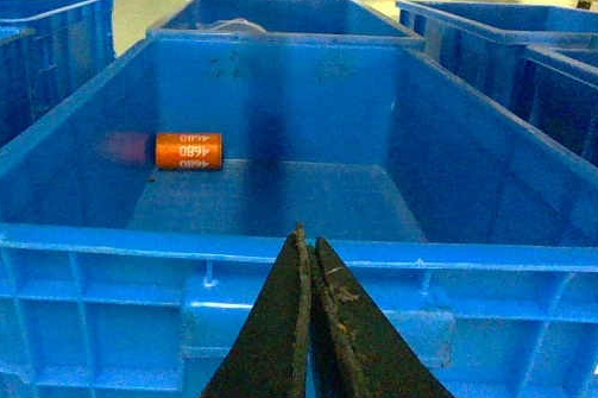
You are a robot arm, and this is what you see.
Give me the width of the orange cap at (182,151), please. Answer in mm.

43

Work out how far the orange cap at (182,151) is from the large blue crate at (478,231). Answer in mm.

335

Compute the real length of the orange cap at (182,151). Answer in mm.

78

